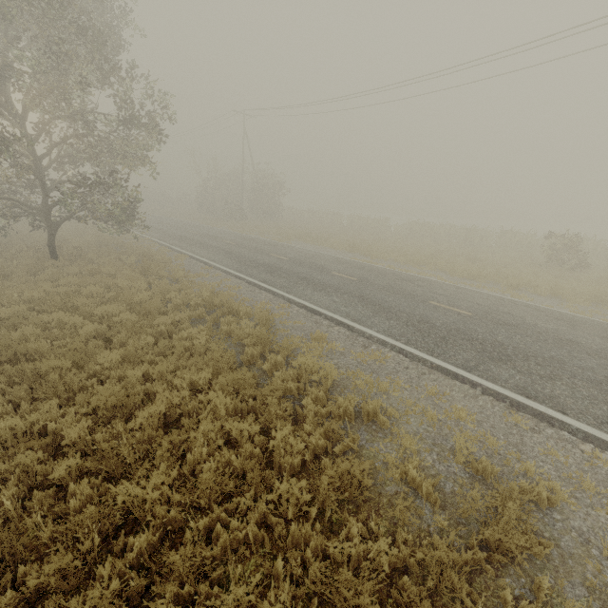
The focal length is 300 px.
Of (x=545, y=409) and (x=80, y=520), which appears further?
(x=545, y=409)

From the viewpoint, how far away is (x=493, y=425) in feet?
18.7

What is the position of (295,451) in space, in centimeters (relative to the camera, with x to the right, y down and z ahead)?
(-13, 232, 477)

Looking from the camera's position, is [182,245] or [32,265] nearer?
[32,265]

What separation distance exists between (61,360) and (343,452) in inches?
249

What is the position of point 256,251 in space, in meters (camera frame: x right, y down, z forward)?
(-2.93, -3.28, 18.92)

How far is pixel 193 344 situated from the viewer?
328 inches

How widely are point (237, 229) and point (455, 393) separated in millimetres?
27677

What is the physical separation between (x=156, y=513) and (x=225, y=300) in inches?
271

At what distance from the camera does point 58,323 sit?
28.7 ft

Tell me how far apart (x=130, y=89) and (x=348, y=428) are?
14.6m

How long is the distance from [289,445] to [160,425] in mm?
2341

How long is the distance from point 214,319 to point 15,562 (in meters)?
6.65

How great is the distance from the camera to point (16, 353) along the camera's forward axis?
737 cm

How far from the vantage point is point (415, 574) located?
140 inches

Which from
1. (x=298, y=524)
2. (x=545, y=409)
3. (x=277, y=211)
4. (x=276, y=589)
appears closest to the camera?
(x=276, y=589)

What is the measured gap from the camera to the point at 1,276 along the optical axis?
12617 mm

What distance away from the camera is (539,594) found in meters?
3.23

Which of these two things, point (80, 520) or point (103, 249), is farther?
point (103, 249)

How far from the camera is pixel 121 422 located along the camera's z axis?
5395 mm

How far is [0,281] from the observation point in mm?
11922

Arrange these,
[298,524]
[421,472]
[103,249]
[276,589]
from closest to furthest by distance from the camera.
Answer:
[276,589], [298,524], [421,472], [103,249]

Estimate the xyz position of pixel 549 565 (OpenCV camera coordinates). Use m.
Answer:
(2.87, 3.06, 3.55)
